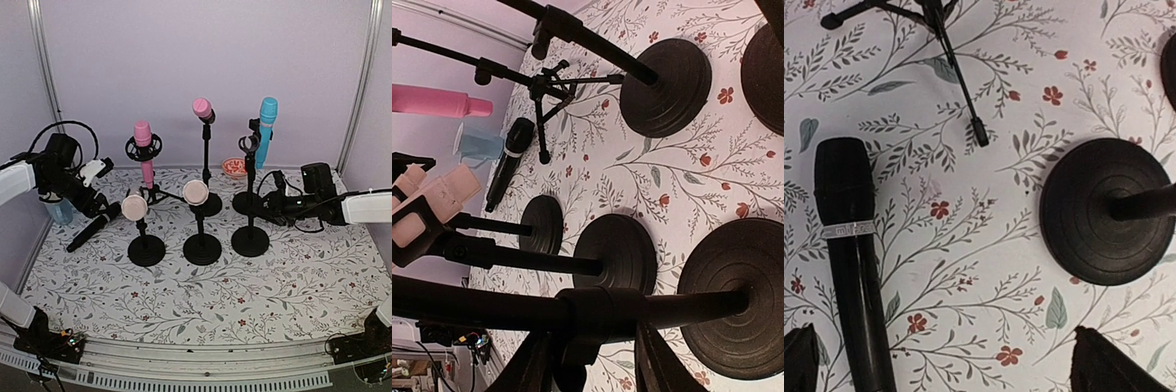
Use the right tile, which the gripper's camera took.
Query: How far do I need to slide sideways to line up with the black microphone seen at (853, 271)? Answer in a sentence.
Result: The TCP must translate sideways to align with the black microphone seen at (853, 271), by 6.2cm left.
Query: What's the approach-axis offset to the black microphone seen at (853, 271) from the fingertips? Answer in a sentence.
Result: Projected onto the approach axis, the distance from the fingertips to the black microphone seen at (853, 271) comes to 11.6cm.
